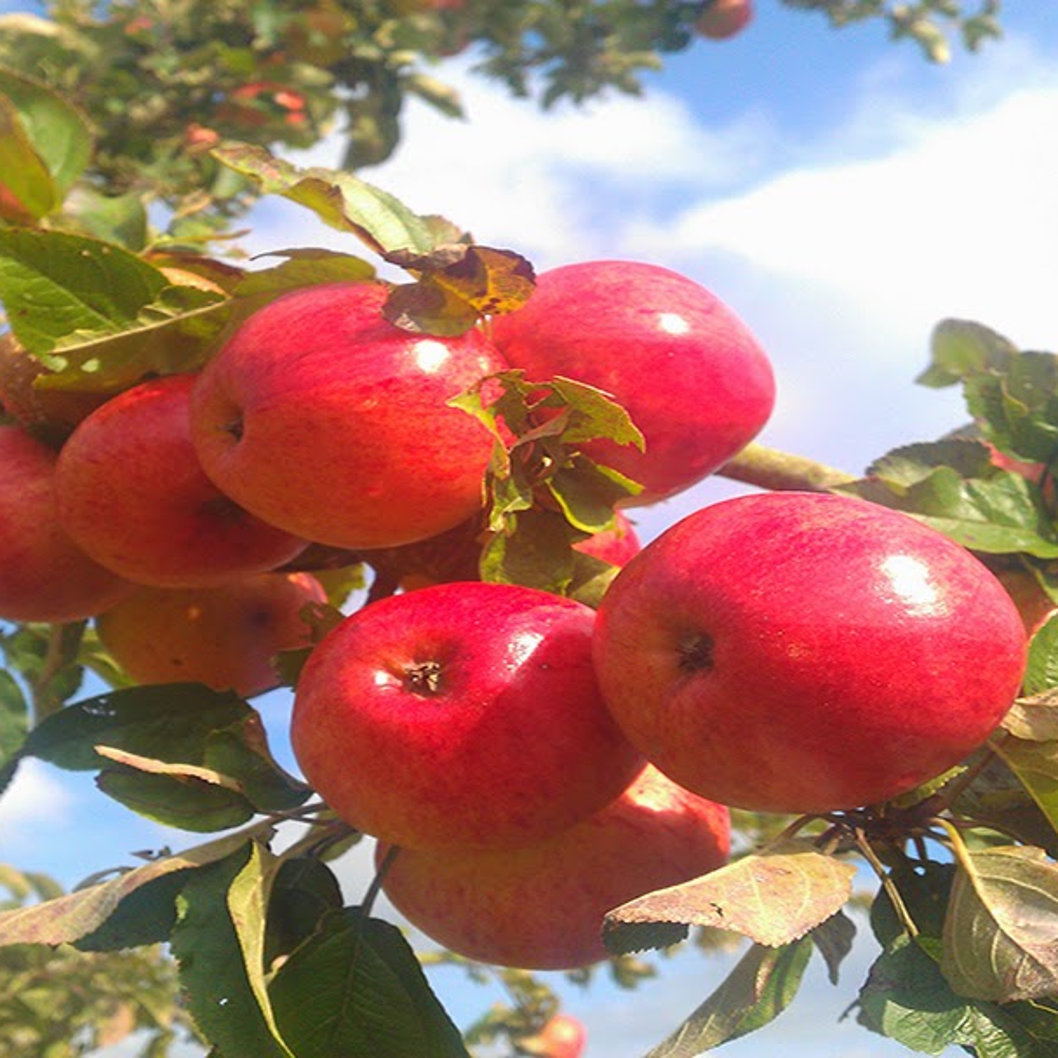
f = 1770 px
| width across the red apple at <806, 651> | 7 cm |
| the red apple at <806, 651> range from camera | 29 cm |
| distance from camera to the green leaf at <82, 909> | 33 cm |
